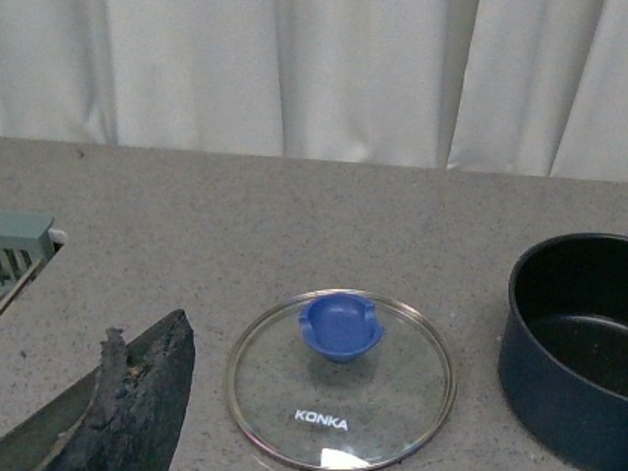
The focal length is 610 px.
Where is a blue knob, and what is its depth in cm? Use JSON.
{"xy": [341, 326], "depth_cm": 43.3}
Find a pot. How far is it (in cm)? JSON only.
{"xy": [609, 311], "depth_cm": 50.6}
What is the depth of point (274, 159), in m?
0.726
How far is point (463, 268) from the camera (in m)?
0.570
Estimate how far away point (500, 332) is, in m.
0.502
